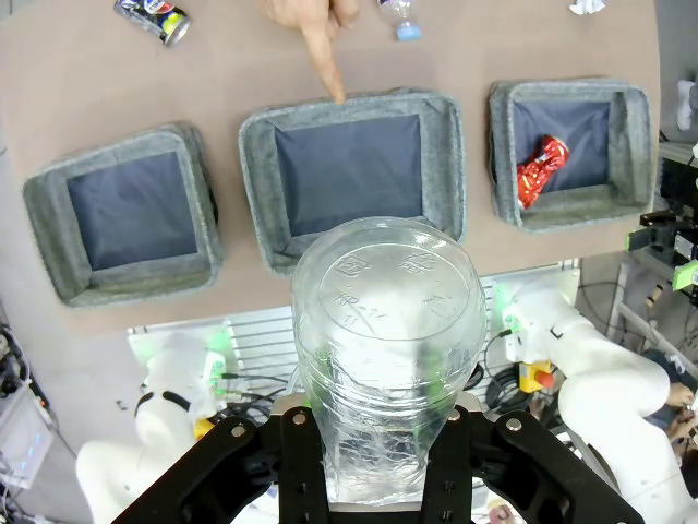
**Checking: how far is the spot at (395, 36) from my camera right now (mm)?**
490

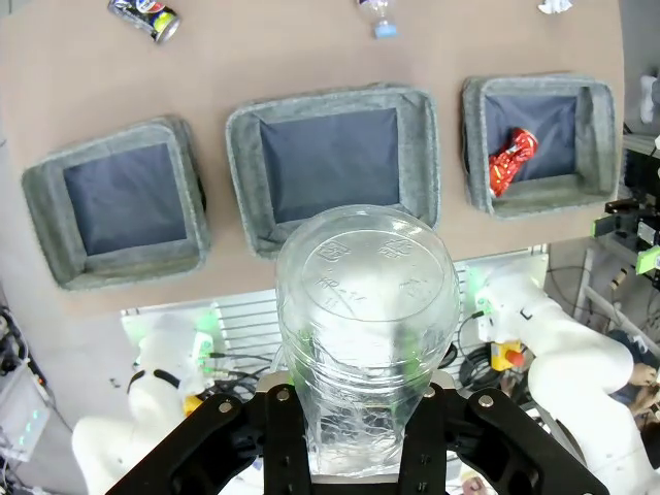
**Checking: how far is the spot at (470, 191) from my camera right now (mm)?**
587

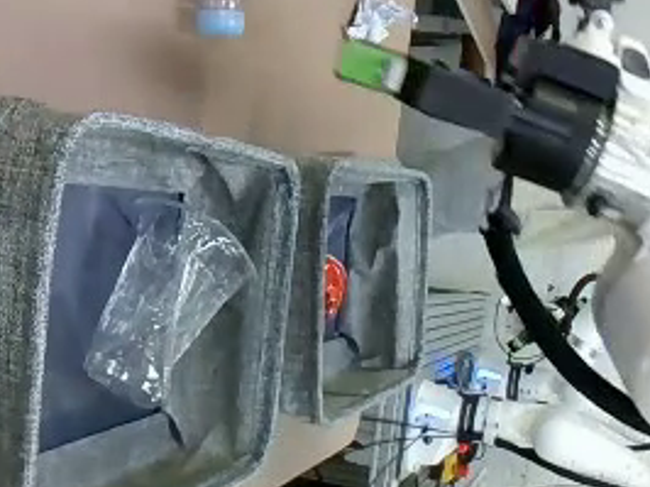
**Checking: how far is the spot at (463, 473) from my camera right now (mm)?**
2354

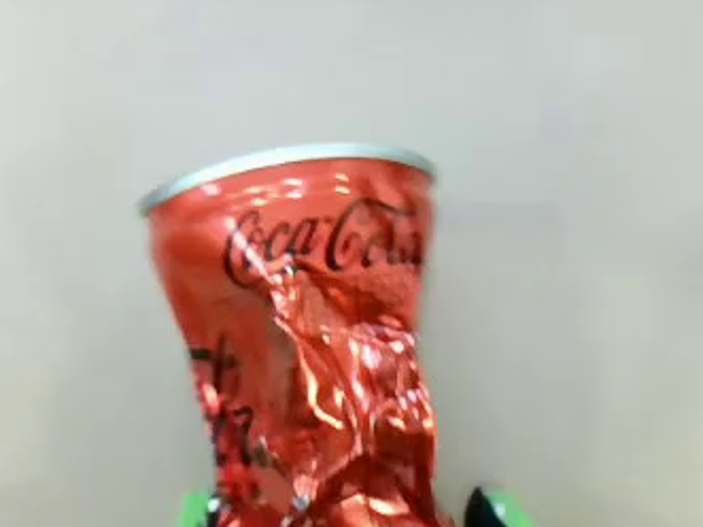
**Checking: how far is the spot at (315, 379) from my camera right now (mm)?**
110

